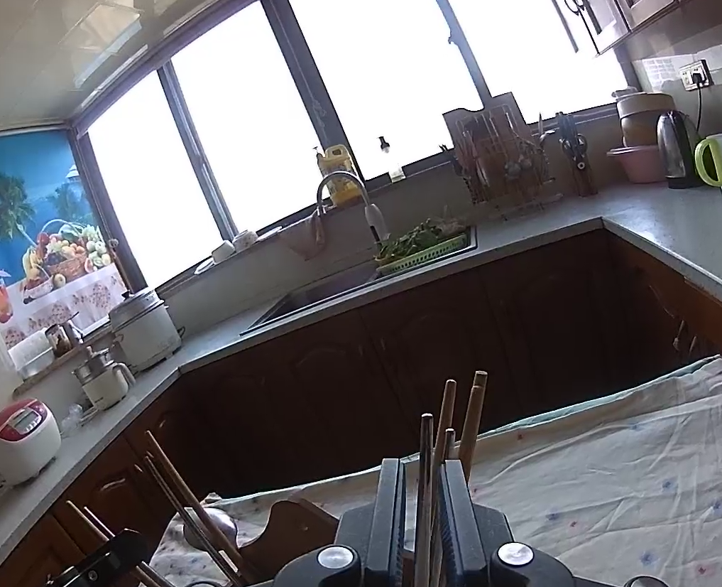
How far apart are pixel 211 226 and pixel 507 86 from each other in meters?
1.50

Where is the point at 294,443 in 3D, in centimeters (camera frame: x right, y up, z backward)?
(-23.6, -50.5, -142.5)

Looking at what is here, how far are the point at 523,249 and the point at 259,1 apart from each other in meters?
1.71

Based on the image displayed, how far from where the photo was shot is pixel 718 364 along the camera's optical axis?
0.35 m

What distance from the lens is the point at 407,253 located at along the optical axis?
130.9 centimetres

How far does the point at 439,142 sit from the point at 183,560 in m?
1.68

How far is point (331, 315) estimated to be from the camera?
124.8cm

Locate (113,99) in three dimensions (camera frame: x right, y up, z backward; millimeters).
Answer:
(-1369, 1103, -1962)

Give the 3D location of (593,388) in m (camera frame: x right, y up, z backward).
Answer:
(0.676, -0.263, -1.127)

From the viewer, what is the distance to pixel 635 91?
1365mm

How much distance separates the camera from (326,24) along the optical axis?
67.15 inches

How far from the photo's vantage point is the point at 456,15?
61.54 inches

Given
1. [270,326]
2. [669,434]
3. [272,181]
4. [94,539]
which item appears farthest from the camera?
[272,181]

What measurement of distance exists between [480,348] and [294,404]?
2.028ft

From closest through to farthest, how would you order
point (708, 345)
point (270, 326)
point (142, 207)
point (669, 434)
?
point (669, 434) → point (708, 345) → point (270, 326) → point (142, 207)

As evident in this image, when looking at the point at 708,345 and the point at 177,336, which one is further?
the point at 177,336

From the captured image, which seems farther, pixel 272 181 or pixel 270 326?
pixel 272 181

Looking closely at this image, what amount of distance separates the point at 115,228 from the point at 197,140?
0.70 metres

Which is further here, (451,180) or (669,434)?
(451,180)

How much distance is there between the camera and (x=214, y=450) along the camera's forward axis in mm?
1448

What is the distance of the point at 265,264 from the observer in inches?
73.54

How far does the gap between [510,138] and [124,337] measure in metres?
1.67

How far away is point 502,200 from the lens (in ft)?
4.67
